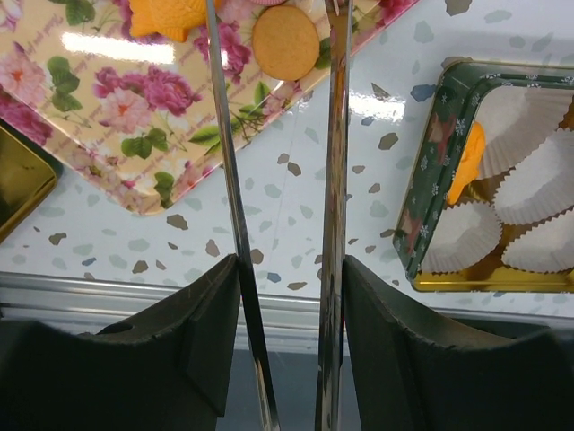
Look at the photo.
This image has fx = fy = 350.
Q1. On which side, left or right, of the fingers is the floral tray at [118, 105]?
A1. left

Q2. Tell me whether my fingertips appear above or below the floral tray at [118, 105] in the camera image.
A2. below

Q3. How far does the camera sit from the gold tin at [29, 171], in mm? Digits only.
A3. 267

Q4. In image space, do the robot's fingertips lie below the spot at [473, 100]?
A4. yes

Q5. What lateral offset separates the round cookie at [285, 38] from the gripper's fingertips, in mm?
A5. 4 left

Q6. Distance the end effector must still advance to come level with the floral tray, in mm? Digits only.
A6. 132

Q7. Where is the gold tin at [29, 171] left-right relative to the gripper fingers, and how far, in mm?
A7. 202 left

